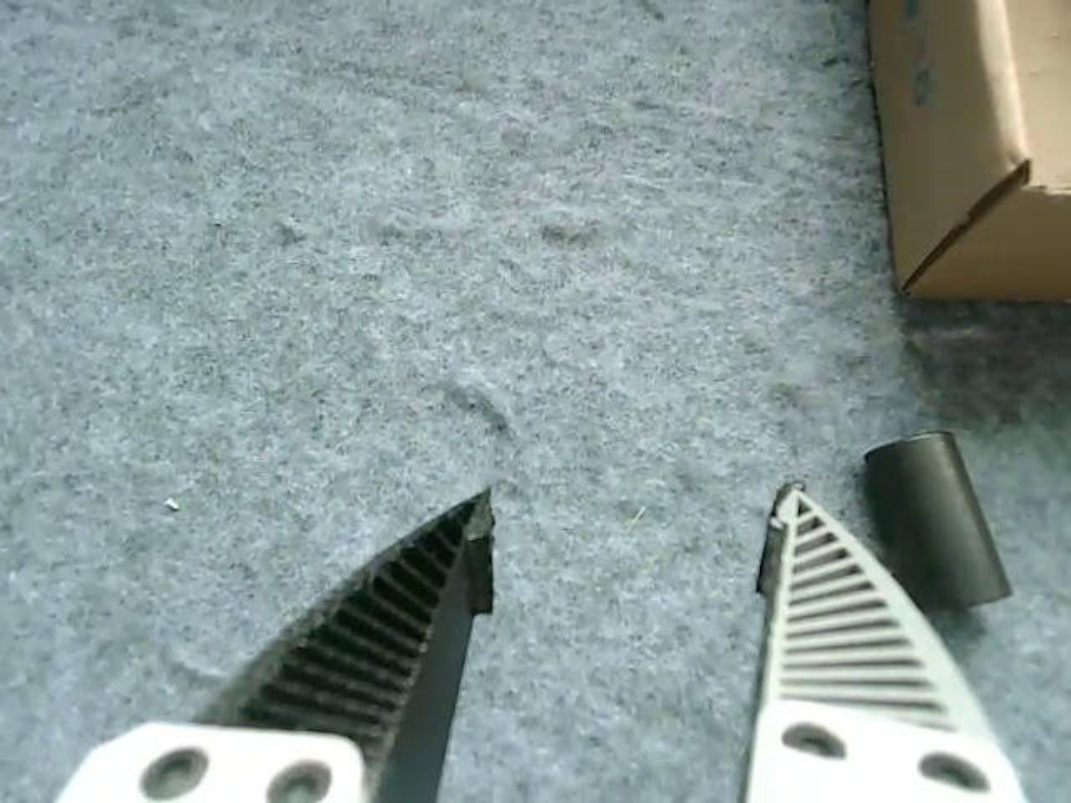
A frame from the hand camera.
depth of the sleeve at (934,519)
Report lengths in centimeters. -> 15.0 cm
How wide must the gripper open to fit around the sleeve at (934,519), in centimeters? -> 2.1 cm
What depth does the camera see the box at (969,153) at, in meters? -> 0.140 m
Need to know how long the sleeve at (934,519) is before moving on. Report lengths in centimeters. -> 3.4 cm
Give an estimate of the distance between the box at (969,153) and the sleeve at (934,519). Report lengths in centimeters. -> 7.0 cm
